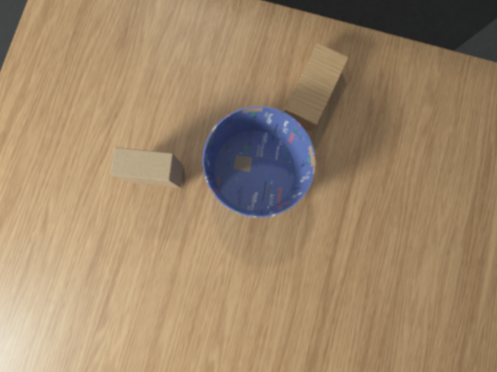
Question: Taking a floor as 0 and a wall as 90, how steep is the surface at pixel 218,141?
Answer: 82°.

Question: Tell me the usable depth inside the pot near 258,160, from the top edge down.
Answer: 7.1 cm.

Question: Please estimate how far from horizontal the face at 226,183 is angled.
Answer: 0°.

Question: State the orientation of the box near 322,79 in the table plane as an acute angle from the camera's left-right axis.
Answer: 64°.

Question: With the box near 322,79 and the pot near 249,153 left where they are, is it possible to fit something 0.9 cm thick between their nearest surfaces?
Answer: Yes.

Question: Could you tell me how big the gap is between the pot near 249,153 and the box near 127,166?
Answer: 3.0 cm.

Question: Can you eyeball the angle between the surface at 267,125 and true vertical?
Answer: 10°.

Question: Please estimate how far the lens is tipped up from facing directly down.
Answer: 6°.

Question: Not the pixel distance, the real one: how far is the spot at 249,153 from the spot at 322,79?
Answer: 12.7 cm.

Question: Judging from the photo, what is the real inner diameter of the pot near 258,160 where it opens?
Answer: 11.7 cm.

